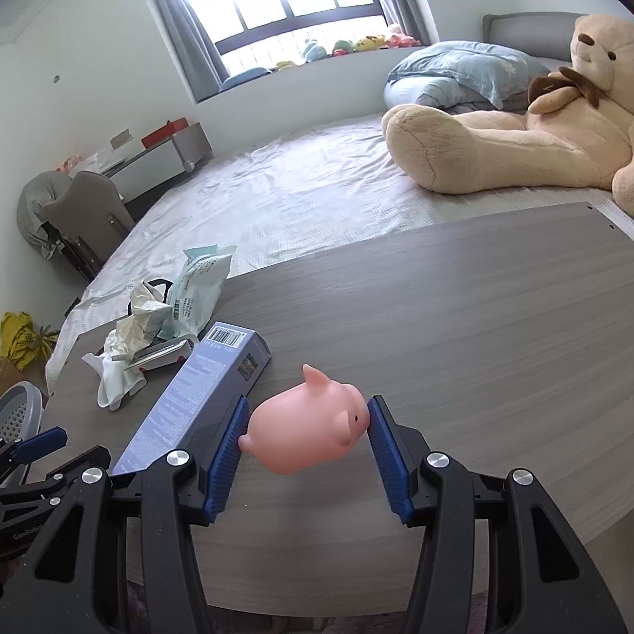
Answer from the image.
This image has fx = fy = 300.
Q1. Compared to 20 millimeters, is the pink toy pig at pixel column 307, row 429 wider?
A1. yes

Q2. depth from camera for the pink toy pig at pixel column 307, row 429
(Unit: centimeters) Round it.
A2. 10 centimeters from the camera.

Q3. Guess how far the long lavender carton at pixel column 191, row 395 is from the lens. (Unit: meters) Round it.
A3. Somewhere near 0.19 meters.

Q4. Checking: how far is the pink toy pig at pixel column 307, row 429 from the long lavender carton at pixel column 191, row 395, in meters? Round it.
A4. About 0.12 meters apart.

